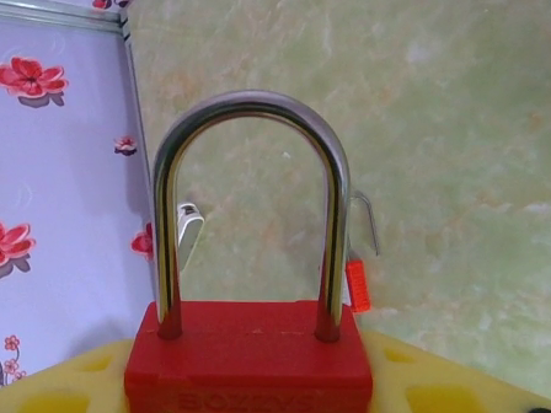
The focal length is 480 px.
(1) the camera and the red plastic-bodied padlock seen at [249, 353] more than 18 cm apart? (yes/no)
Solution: no
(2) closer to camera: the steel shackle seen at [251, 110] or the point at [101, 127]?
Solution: steel shackle seen at [251, 110]
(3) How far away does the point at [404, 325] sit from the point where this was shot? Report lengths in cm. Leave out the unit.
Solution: 42.1
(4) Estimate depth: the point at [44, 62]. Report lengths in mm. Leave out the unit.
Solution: 762
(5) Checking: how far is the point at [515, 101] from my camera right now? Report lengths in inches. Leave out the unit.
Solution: 13.3
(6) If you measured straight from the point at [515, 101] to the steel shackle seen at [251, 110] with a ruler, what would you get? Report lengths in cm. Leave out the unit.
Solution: 31.9
